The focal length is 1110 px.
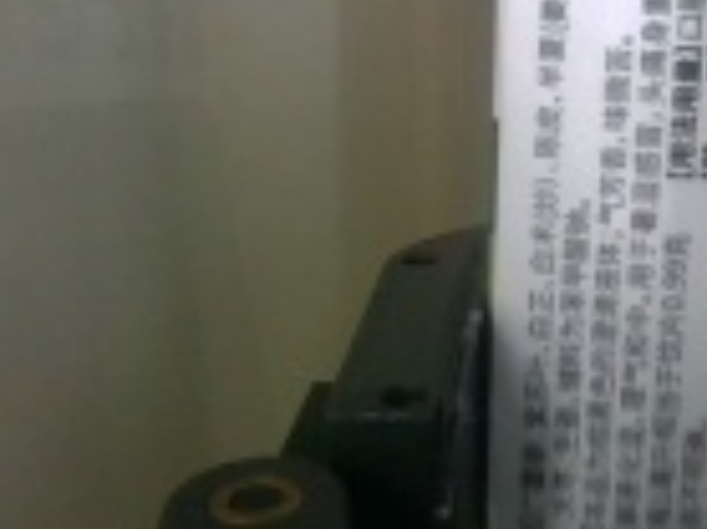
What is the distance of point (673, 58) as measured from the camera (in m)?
0.083

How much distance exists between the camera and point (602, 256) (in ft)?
0.285

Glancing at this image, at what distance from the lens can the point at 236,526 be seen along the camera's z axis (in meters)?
0.074

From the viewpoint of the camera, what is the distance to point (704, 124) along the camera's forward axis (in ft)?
0.272

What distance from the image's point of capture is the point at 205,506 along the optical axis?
7.6cm

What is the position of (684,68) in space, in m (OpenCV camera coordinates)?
(0.025, -0.015, 0.083)

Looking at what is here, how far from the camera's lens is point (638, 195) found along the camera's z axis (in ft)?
0.280

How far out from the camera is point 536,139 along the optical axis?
8.6 cm

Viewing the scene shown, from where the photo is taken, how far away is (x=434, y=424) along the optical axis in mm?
79

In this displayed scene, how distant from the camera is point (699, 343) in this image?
86 mm
